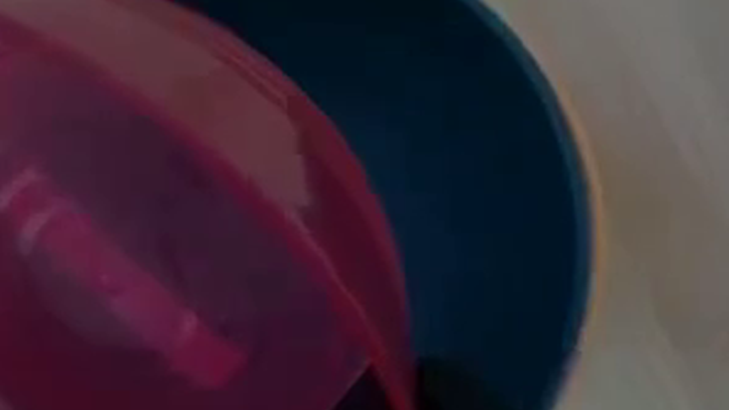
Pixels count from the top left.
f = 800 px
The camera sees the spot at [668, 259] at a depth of 10.2 inches.
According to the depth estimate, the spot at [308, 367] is 5.2 inches from the camera.
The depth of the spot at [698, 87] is 10.1 inches.
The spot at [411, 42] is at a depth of 7.6 inches.
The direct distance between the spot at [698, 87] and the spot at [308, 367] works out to 7.1 inches.
